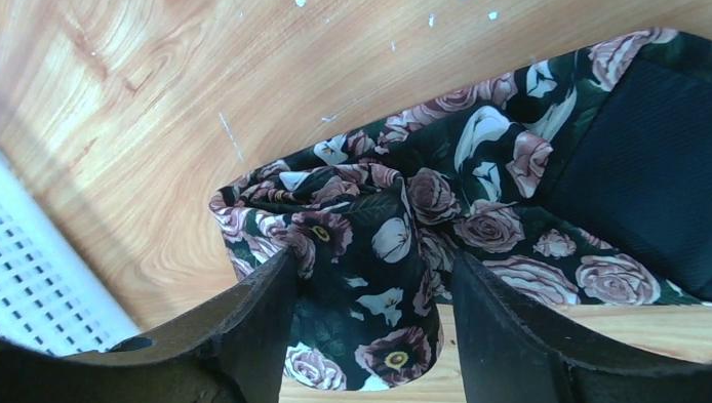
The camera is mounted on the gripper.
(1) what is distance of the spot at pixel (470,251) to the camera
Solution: The spot at pixel (470,251) sits about 0.15 metres away.
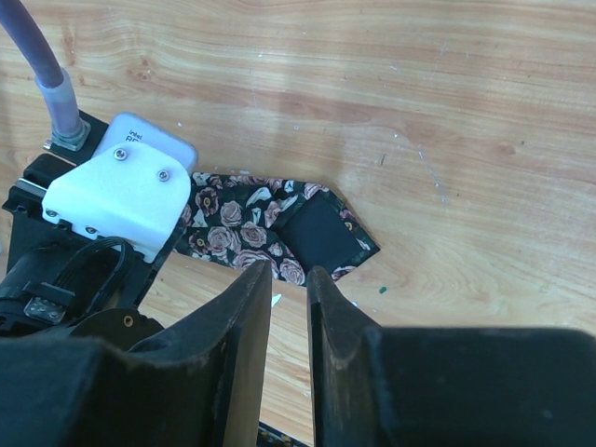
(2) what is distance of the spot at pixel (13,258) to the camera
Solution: The spot at pixel (13,258) sits about 0.22 metres away.
